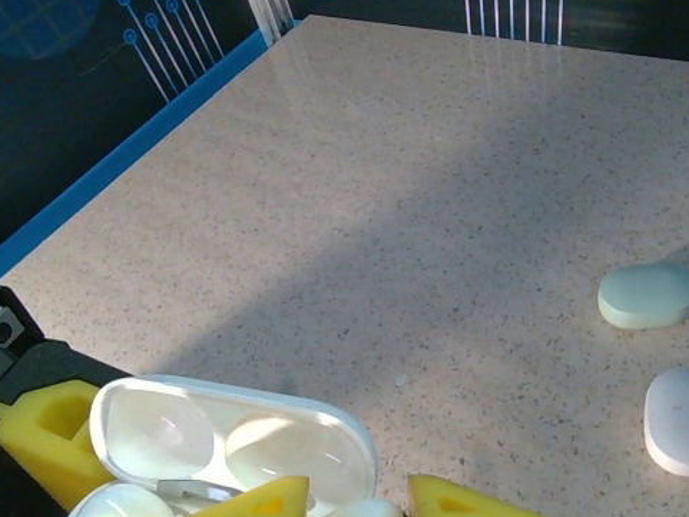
* **the white oval case at (686, 420) z distance from camera:** 29.9 cm
* **the pale green oval case at (649, 295) z distance from camera:** 35.8 cm
* **the point at (325, 490) z distance from camera:** 9.6 cm
* **the point at (27, 110) z distance from camera:** 65.6 cm
* **the point at (450, 58) z distance from camera:** 65.3 cm
* **the point at (565, 229) z distance from camera:** 44.5 cm
* **the point at (323, 254) depth value:** 50.0 cm
* **the point at (278, 185) depth (from camera):** 58.2 cm
